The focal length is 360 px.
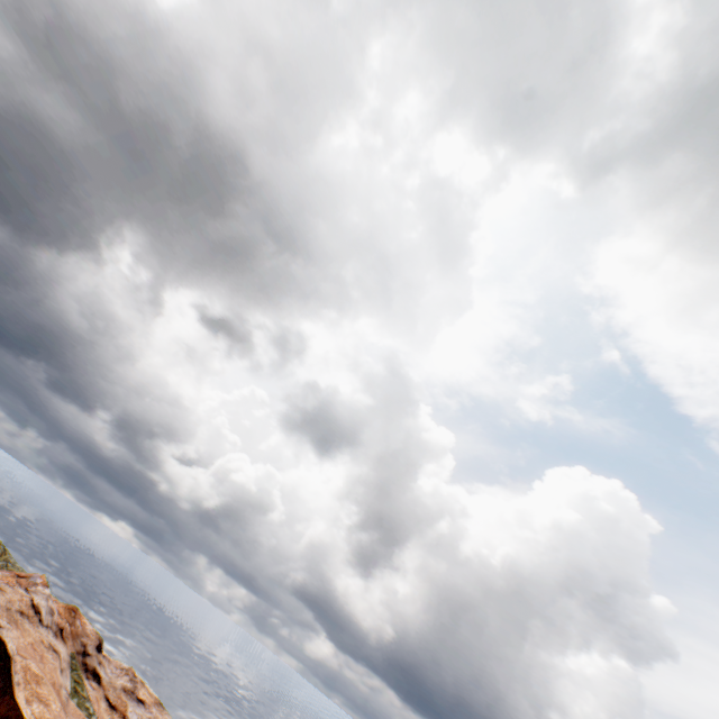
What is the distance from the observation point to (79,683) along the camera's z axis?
32.8m

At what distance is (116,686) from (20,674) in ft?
63.3

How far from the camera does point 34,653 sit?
90.8 feet

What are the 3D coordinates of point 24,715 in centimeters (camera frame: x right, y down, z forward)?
(-1936, 2052, 2075)

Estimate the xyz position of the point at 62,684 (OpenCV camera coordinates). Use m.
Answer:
(-24.54, 26.86, 29.69)

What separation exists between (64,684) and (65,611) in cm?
694

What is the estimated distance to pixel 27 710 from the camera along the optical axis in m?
21.3

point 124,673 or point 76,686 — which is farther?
point 124,673

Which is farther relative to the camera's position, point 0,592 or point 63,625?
point 63,625

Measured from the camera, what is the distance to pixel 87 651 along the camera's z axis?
1399 inches

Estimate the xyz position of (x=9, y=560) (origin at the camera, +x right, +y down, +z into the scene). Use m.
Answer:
(-36.05, 20.66, 37.03)

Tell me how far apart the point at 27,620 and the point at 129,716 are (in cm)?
1686

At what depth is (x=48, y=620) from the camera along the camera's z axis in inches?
1261

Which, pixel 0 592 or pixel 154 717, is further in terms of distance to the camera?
pixel 154 717

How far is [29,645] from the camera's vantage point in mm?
27766

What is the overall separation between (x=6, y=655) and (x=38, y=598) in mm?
11926

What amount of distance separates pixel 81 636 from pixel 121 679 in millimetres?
7422

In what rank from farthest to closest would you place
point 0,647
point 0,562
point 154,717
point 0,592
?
point 154,717 > point 0,562 > point 0,592 > point 0,647

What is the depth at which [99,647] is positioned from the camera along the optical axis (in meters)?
37.1

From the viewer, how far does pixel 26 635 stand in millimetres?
28203

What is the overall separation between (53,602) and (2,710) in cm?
1510

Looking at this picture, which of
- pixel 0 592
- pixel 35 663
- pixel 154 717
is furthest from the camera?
pixel 154 717

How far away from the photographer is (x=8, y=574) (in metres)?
33.1
